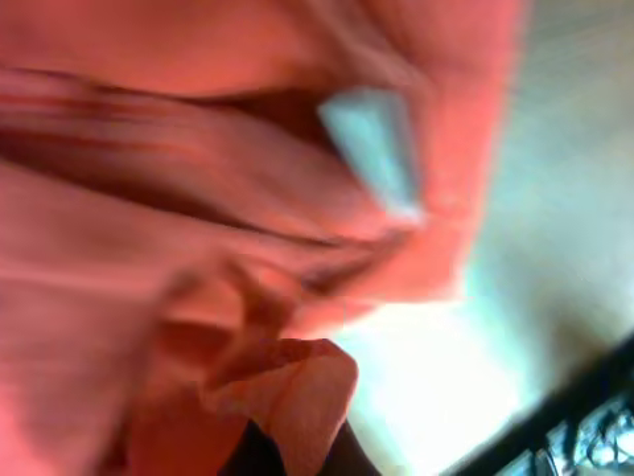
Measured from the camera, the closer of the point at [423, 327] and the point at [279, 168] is the point at [279, 168].
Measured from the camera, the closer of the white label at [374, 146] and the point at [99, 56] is the point at [99, 56].
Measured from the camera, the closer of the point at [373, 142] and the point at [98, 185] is the point at [98, 185].
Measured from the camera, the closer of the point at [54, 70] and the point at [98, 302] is the point at [54, 70].
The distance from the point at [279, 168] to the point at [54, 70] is 7.6 centimetres.
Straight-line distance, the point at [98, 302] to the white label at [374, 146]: 11.9 centimetres.
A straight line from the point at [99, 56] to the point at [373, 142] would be 9.7 centimetres long.
